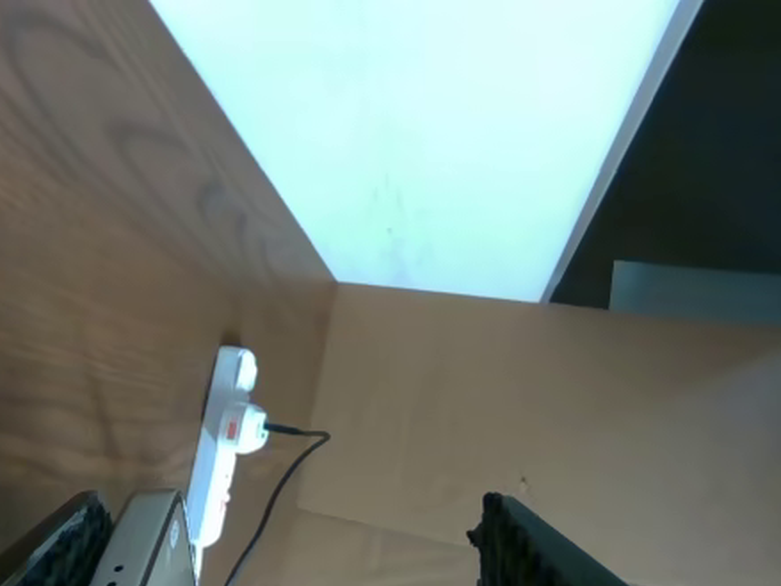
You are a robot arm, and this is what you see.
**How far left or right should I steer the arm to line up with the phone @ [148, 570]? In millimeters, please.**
23 left

